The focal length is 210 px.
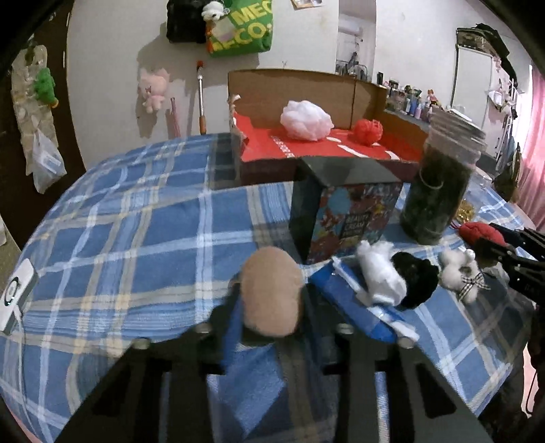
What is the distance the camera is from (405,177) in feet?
0.795

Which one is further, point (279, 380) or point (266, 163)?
point (266, 163)

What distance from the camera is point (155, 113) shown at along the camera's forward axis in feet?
3.117

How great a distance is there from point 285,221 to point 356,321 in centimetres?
10.6

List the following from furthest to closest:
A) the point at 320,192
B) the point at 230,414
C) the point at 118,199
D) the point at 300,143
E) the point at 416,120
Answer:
the point at 416,120 > the point at 300,143 > the point at 118,199 > the point at 320,192 > the point at 230,414

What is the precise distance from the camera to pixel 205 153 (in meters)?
0.304

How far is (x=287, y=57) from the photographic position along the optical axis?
0.890 meters

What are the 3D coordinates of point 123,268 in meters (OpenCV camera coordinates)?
(-0.122, 0.026, 0.138)

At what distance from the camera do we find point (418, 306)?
0.122 metres

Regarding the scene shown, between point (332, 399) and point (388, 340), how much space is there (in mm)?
45

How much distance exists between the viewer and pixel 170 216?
0.185m

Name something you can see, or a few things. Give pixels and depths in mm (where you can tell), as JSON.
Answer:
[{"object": "black pom-pom", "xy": [414, 279], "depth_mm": 111}, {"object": "blue tube", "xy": [351, 307], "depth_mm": 113}, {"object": "tan round puff", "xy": [271, 295], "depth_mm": 101}, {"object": "dark printed carton", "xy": [344, 211], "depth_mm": 124}, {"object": "white sock", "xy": [380, 273], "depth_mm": 109}, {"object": "white mesh puff", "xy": [307, 119]}]

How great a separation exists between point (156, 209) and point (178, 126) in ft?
3.792

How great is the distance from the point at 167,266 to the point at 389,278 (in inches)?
5.95

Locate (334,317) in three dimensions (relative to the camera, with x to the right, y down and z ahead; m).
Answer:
(0.028, 0.036, 0.086)

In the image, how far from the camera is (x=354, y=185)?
0.112m

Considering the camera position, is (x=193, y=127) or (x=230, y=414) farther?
(x=193, y=127)

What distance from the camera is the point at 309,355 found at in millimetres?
101
